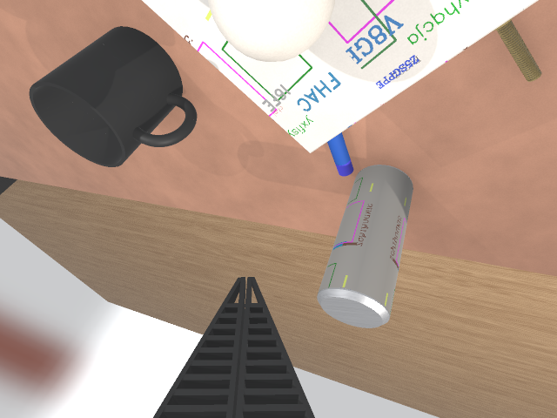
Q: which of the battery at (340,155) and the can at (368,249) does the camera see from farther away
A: the battery
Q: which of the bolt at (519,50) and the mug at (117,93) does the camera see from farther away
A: the mug
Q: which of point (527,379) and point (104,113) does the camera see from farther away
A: point (527,379)
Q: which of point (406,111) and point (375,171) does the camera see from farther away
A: point (375,171)
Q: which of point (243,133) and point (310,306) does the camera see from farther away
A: point (310,306)
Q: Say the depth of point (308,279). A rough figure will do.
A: approx. 89 inches
